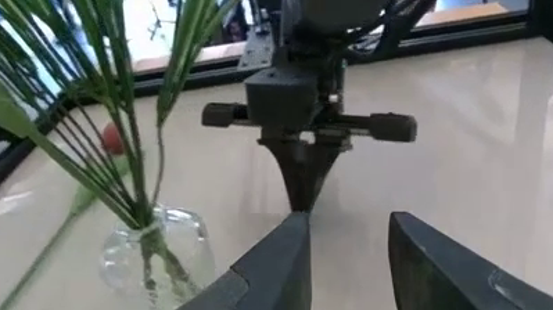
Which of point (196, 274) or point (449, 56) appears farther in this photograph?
point (449, 56)

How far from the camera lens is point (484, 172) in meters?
0.411

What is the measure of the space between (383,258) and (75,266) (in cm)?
27.6

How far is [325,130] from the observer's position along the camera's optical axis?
34.7 cm

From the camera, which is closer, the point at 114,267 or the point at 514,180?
the point at 114,267

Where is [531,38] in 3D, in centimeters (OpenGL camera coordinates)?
(37.0, 17.0, -62.3)

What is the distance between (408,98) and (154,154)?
31.9 centimetres

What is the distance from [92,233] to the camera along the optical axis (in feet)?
1.492

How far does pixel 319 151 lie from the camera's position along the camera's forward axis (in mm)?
366

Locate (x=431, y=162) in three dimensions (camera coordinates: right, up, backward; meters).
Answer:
(0.155, -0.008, -0.438)

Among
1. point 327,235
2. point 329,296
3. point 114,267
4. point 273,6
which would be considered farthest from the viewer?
point 273,6

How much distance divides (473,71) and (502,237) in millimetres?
304

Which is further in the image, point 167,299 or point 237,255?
point 237,255

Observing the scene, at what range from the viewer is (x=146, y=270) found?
29.2cm

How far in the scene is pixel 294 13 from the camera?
1.002 feet

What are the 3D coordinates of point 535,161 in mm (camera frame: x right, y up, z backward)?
(246, -6, -408)

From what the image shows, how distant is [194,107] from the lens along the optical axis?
645 mm

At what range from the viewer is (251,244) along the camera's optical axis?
1.303 ft

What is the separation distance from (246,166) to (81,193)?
187mm

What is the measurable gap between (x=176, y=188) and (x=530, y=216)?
1.123 feet

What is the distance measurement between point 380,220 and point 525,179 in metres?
0.139

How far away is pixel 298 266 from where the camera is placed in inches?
3.11

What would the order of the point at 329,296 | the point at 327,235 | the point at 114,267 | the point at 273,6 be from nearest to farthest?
1. the point at 114,267
2. the point at 329,296
3. the point at 327,235
4. the point at 273,6
